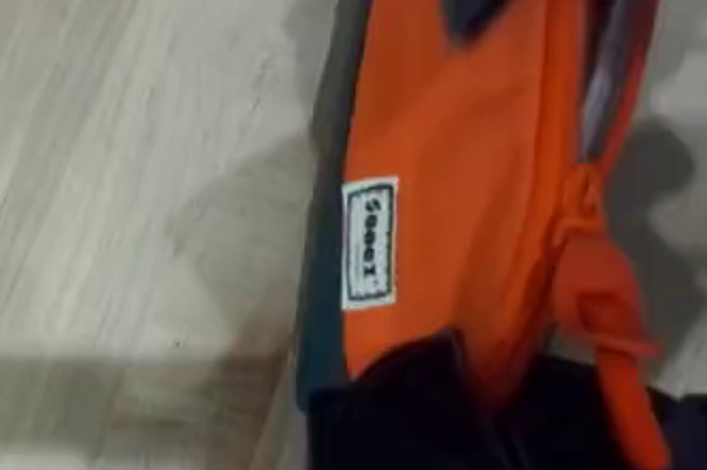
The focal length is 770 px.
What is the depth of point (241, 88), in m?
0.274
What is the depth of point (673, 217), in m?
0.289
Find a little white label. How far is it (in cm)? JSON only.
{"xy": [371, 245], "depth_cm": 20.2}
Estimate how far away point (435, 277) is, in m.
0.189
